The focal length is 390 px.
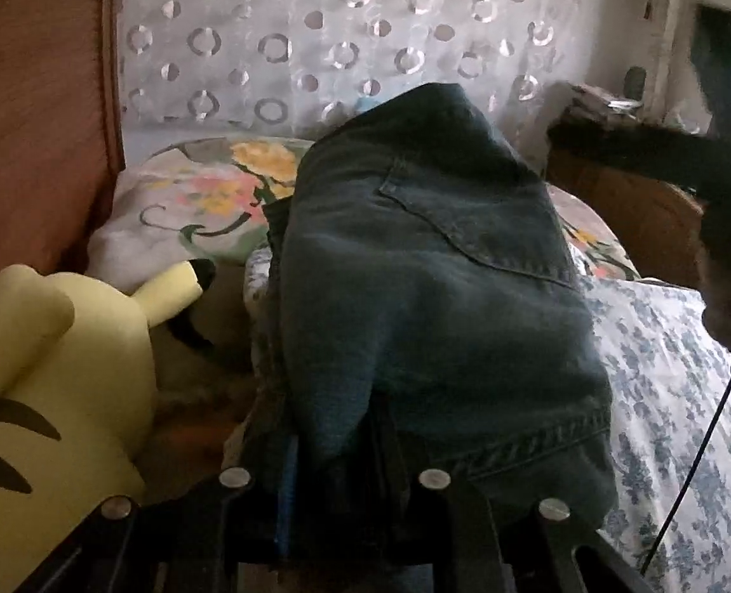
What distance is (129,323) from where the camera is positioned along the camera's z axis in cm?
36.0

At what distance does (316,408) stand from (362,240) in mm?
76

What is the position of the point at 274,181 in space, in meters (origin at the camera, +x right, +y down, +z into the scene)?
(-0.206, -0.267, 0.859)

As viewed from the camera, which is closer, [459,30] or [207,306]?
[207,306]

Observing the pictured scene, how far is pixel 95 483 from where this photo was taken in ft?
0.76

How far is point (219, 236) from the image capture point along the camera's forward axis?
2.066ft

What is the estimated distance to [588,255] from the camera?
1.01 metres

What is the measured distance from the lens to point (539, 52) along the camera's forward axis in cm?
158.2

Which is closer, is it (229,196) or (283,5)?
(229,196)

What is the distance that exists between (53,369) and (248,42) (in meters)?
1.69

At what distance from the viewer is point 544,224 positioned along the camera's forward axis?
0.633 feet

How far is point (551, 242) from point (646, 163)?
1795 mm

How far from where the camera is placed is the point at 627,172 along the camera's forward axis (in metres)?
1.50

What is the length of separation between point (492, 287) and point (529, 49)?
2.04m

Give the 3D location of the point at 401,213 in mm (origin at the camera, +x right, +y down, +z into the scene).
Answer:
(17, -38, 179)

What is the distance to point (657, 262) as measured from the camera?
1363 millimetres

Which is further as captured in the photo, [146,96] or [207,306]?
[146,96]

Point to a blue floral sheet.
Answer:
(695, 391)

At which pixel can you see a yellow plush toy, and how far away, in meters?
(47, 391), 0.237 meters
